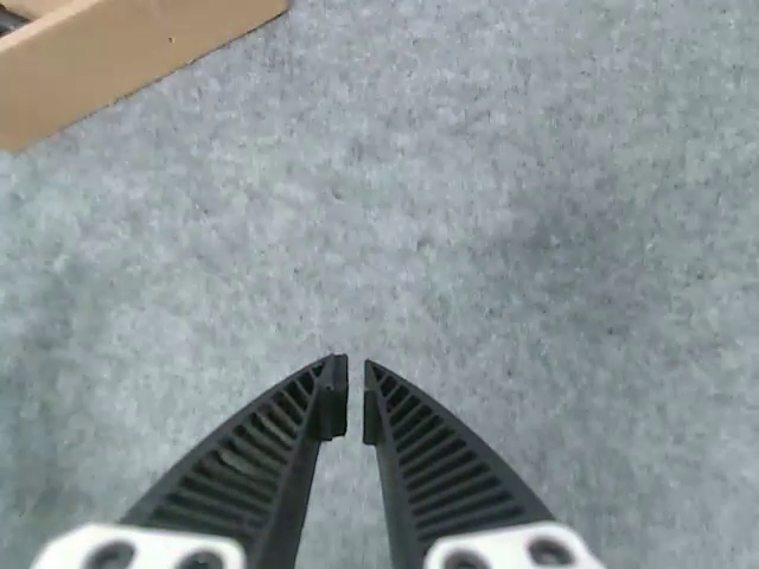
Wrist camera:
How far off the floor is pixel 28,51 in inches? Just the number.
2.4
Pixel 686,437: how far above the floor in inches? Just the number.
0.0
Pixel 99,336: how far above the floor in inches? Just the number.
0.0
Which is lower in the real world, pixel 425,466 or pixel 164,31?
pixel 164,31
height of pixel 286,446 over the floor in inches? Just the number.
7.1
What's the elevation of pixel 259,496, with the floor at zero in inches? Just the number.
7.6
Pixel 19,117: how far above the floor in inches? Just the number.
1.0
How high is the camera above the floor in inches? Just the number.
11.2
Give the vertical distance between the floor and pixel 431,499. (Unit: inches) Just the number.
7.6
